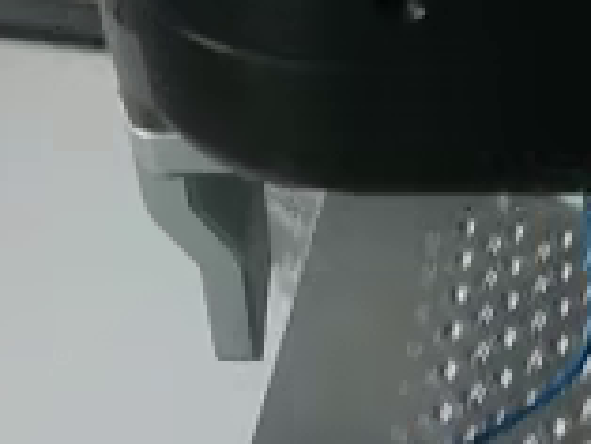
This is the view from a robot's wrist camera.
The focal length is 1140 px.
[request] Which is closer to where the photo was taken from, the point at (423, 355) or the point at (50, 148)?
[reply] point at (423, 355)
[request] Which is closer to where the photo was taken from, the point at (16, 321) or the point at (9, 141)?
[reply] point at (16, 321)
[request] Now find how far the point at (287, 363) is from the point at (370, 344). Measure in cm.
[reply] 3.2
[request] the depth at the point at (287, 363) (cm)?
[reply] 41.6
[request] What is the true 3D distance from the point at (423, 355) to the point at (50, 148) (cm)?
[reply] 131.1
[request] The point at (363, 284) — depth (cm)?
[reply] 44.7
